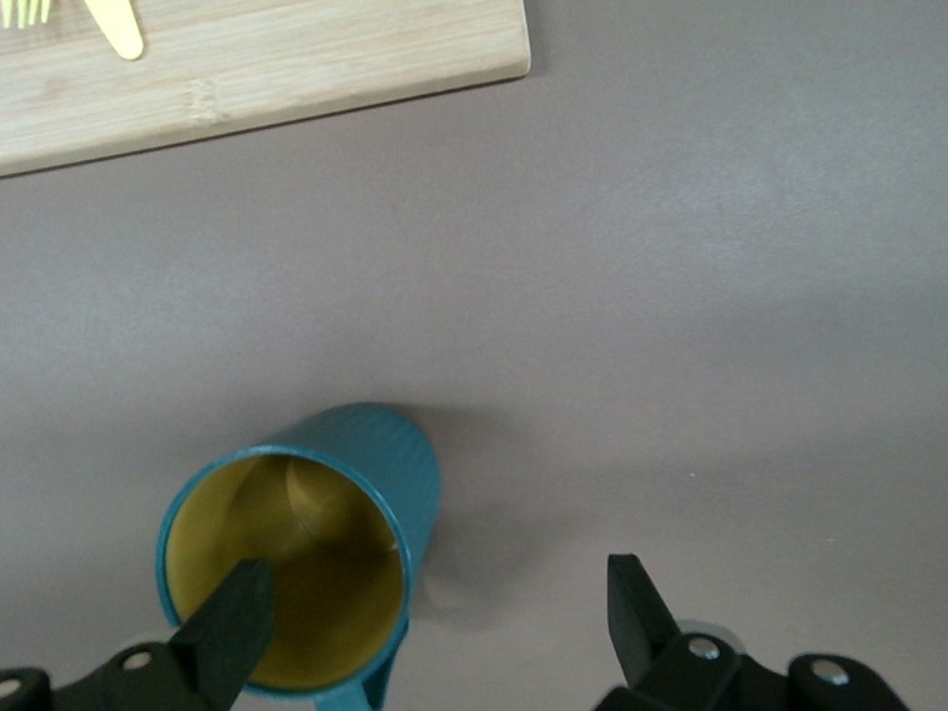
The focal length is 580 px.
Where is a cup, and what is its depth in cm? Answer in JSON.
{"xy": [331, 499], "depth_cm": 26.4}
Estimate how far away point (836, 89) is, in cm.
23.9
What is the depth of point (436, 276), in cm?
25.6
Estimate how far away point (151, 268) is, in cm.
26.3
